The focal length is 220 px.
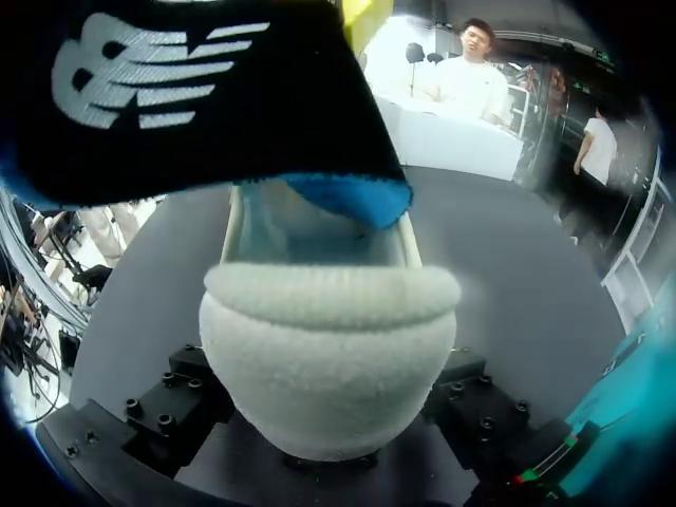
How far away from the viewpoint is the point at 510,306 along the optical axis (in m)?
0.146

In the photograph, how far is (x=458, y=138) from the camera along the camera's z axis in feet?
0.975

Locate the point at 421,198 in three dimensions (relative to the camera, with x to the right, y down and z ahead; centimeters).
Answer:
(11.8, -7.5, 26.5)

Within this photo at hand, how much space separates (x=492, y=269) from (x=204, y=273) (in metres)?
0.275

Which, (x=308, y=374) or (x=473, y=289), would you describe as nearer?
(x=308, y=374)

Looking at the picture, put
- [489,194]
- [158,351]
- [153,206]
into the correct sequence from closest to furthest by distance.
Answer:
[158,351]
[489,194]
[153,206]

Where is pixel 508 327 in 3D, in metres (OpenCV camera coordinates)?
(0.146, 0.059, 0.132)

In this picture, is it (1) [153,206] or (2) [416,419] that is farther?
(1) [153,206]

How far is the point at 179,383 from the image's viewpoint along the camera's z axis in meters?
0.055

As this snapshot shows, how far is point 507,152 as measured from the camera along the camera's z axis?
0.987 feet

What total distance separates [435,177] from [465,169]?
0.319 ft

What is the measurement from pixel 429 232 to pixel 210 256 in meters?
0.221

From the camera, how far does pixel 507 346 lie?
0.121 m

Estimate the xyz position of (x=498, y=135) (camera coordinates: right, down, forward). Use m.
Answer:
(0.309, -0.223, 0.279)

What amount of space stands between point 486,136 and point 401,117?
0.561 feet

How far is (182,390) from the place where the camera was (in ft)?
0.170

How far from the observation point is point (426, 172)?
32.6 centimetres

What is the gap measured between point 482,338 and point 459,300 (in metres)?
0.037

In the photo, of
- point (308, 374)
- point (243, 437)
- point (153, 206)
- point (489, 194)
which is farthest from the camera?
point (153, 206)

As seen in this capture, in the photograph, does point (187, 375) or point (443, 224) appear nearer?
point (187, 375)

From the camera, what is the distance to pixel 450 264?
18.4 centimetres

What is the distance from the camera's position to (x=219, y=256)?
195 mm
